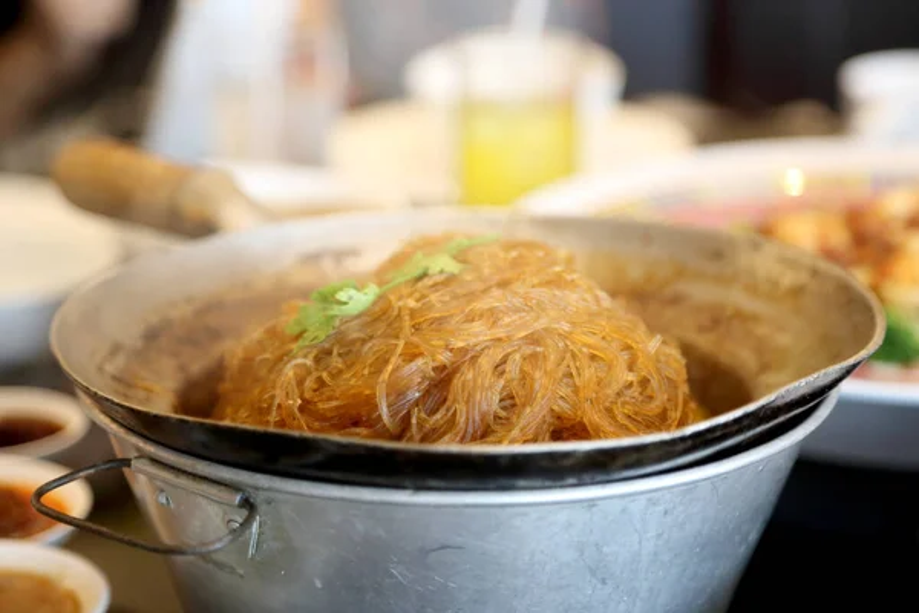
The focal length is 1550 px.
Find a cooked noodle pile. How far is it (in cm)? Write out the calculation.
Pixel: (467, 360)
Edges: (224, 370), (679, 351)
Apparent size = sqrt((679 - 224)^2 + (370 - 351)^2) = 455 px
True size ≈ 11.9 cm
Distance from the camera = focal length * true size / apparent size = 1550 * 11.9 / 455 = 40.5 cm
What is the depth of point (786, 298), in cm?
44.6
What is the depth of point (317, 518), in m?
0.364
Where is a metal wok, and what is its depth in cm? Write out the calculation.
Pixel: (665, 270)
Edges: (52, 344), (879, 337)
Apparent size = sqrt((879 - 52)^2 + (344 - 337)^2) = 827 px
True size ≈ 23.9 cm
Distance from the camera = focal length * true size / apparent size = 1550 * 23.9 / 827 = 44.8 cm
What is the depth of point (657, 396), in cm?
40.9
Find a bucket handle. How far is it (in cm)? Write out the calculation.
Pixel: (163, 475)
Edges: (32, 494), (258, 515)
Apparent size = sqrt((258 - 32)^2 + (515 - 494)^2) = 227 px
True size ≈ 5.4 cm
Distance from the camera = focal length * true size / apparent size = 1550 * 5.4 / 227 = 36.9 cm
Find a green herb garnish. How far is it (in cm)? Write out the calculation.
Pixel: (363, 298)
Edges: (287, 331), (495, 235)
Apparent size = sqrt((495 - 287)^2 + (331 - 235)^2) = 229 px
True size ≈ 6.2 cm
Distance from the camera = focal length * true size / apparent size = 1550 * 6.2 / 229 = 42.0 cm
